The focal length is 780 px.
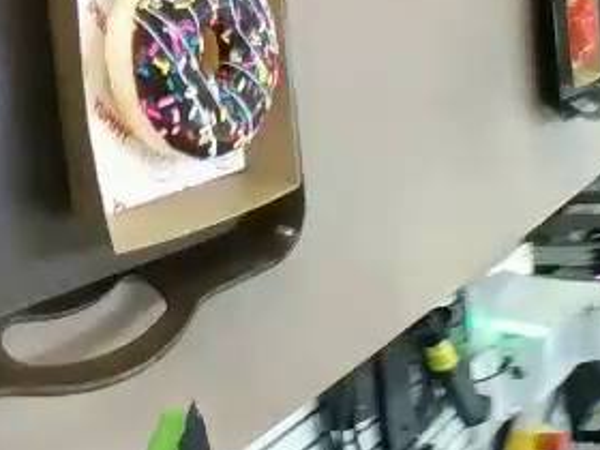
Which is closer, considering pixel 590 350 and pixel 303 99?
pixel 303 99

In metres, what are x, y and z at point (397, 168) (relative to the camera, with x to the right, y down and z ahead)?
(0.069, -0.040, 0.550)

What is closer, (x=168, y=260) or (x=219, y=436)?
(x=168, y=260)

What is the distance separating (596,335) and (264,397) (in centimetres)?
70.2

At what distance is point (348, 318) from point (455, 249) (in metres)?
0.171

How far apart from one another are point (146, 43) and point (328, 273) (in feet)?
0.712

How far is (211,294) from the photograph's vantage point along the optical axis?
14.26 inches

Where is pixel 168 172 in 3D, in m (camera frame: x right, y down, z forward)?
(-0.059, -0.023, 0.340)

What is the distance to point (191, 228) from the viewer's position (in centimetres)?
33.6

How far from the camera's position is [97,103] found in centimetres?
29.4

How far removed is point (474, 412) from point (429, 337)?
15.0 cm

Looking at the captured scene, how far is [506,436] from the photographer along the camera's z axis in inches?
44.78

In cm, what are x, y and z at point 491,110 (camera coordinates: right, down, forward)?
(17.6, -10.6, 69.6)

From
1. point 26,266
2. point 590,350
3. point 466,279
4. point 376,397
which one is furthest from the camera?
point 590,350

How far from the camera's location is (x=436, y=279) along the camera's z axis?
0.607 metres

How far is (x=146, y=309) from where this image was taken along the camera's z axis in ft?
1.170

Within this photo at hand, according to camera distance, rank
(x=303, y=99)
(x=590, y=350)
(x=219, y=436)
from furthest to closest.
(x=590, y=350), (x=303, y=99), (x=219, y=436)

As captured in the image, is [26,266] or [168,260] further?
[168,260]

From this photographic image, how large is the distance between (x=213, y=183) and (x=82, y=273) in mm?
77

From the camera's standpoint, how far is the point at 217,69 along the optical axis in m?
0.336

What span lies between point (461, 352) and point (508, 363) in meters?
0.165

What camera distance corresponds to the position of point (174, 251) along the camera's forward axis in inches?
14.63

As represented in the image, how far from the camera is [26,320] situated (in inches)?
11.93
